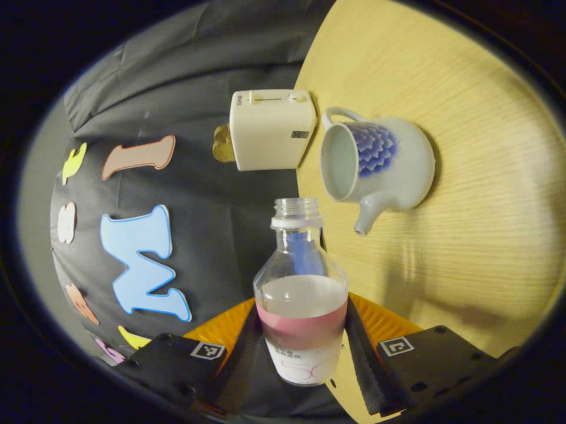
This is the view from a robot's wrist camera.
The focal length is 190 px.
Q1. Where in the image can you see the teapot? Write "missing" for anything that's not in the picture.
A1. (x=376, y=162)

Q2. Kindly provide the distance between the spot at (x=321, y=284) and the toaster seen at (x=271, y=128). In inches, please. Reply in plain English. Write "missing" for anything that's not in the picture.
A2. roughly 12 inches

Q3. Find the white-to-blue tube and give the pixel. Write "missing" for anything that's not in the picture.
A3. missing

